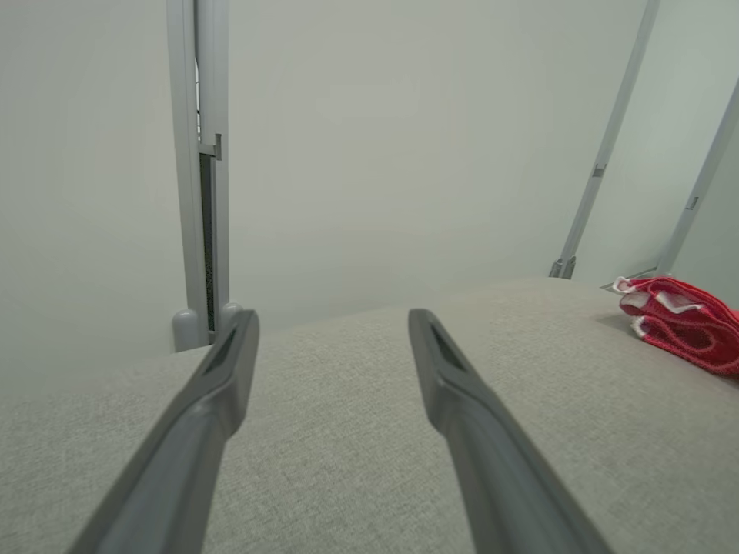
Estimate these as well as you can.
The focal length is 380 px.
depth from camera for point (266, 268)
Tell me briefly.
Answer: The depth of point (266, 268) is 63.3 cm.
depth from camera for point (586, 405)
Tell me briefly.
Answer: The depth of point (586, 405) is 27.6 cm.
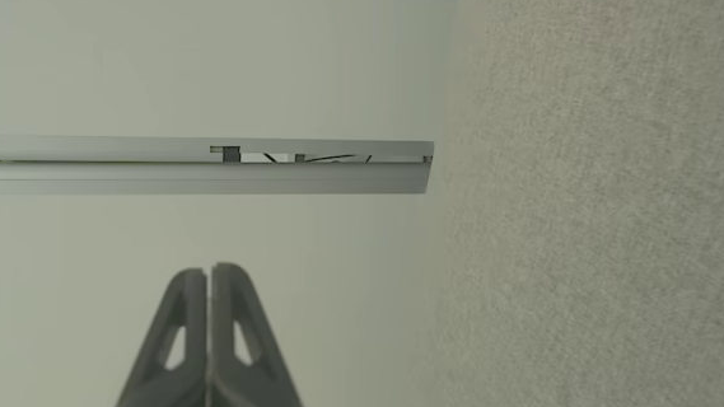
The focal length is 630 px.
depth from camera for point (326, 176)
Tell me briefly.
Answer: The depth of point (326, 176) is 75.5 cm.
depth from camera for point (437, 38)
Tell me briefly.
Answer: The depth of point (437, 38) is 72.0 cm.
